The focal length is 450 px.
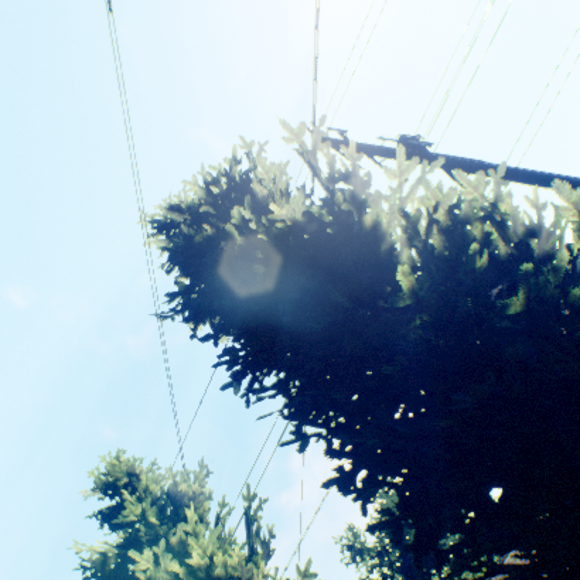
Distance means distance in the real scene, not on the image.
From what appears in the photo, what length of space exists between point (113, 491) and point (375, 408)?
7.65m

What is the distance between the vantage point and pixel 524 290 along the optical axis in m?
3.63

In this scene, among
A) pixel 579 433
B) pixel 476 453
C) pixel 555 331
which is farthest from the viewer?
pixel 555 331

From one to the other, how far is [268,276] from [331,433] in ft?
6.58

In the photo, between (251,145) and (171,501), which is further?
(251,145)

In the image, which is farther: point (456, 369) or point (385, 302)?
point (385, 302)

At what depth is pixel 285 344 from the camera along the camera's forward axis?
19.6 ft

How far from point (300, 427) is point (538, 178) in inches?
198

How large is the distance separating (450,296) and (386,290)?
167cm

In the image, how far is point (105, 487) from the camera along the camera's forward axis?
8.69 meters

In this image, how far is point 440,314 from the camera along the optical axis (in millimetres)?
4316

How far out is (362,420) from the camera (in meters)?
5.10

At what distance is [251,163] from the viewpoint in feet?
26.9

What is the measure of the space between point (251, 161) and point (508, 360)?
194 inches

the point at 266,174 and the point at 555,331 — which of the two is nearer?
the point at 555,331

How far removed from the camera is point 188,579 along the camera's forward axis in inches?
237

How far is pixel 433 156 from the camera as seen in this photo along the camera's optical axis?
8032mm

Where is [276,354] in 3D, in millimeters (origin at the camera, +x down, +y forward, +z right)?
(892, 6150, -199)

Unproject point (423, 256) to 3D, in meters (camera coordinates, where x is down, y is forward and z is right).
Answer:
(-0.29, 4.76, 1.28)

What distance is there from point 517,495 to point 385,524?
1907 mm

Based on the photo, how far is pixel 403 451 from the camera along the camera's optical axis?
4963mm

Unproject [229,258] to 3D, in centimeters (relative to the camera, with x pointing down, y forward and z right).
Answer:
(-36, 534, -72)

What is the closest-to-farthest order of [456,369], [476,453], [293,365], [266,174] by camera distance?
[476,453] → [456,369] → [293,365] → [266,174]
